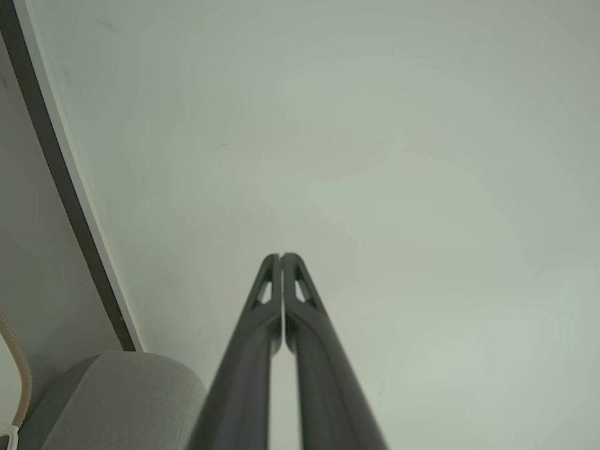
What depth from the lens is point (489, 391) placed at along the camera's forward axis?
1.07m

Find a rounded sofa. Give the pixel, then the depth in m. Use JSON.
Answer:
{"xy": [125, 394], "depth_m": 0.547}

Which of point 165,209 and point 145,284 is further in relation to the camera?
point 145,284

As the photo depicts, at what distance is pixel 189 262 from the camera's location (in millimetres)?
759

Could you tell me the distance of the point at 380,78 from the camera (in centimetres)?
57.4

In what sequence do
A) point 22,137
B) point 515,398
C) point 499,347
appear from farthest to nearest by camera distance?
point 515,398
point 499,347
point 22,137

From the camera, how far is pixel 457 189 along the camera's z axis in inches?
27.12

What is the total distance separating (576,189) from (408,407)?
0.88 metres

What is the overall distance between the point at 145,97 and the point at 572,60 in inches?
30.76

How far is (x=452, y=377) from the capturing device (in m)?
1.03

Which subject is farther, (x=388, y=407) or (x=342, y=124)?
(x=388, y=407)

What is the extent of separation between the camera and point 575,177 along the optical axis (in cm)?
67.9

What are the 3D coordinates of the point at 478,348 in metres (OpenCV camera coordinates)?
(0.547, 0.380, 0.954)

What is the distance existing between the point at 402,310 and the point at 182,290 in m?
0.61

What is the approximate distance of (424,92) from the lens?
59.0 cm

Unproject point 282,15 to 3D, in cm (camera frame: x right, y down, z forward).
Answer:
(-2.9, -35.0, 51.5)

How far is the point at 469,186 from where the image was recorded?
2.253ft

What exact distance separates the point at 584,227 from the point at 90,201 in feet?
3.76
